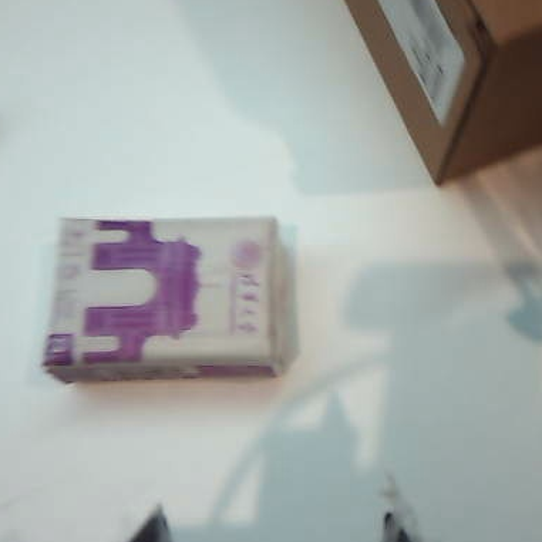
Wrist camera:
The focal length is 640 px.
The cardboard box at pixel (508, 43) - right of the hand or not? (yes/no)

Yes

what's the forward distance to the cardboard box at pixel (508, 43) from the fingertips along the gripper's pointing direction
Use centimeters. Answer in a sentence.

Along where the gripper points, the separation between its tips and the cardboard box at pixel (508, 43) is 12.5 cm.

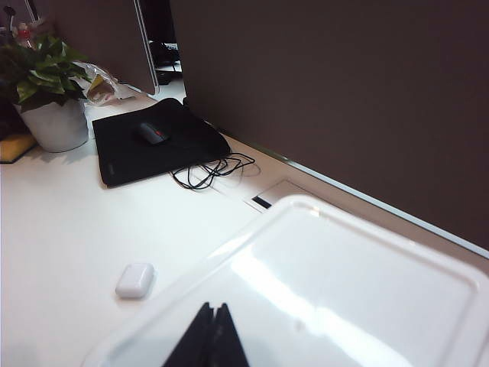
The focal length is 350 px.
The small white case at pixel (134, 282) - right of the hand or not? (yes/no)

No

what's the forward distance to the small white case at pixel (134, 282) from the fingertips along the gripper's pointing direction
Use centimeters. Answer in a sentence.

Along where the gripper points, the separation between its tips and the small white case at pixel (134, 282) is 28.0 cm.

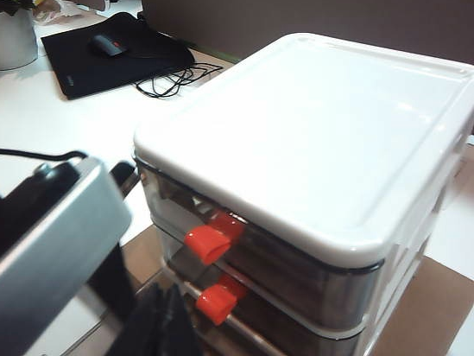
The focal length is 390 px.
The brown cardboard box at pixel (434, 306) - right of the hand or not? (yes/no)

Yes

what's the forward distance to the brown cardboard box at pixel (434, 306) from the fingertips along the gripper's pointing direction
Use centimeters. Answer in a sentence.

Along where the gripper points, the separation between its tips and the brown cardboard box at pixel (434, 306) is 11.9 cm.

